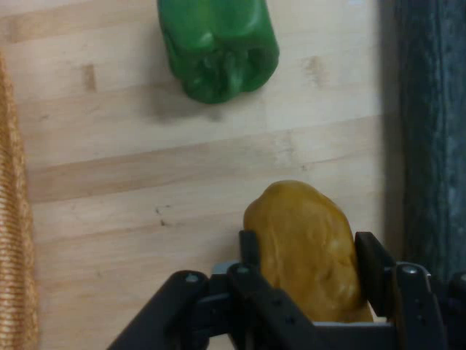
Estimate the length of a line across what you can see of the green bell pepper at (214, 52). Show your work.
Physical size ≈ 6.5 cm
Edges: (167, 52), (279, 52)
Size in the image = 279 − 167 = 112 px
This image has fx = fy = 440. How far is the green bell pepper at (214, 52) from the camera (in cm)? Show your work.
Depth = focal length × physical size ÷ size in the image = 440 × 6.5 ÷ 112 = 25.5 cm
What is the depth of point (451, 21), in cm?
25.0
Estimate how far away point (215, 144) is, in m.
0.286
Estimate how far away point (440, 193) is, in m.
0.234
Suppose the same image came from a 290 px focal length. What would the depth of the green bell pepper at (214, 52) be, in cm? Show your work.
Depth = focal length × physical size ÷ size in the image = 290 × 6.5 ÷ 112 = 16.8 cm
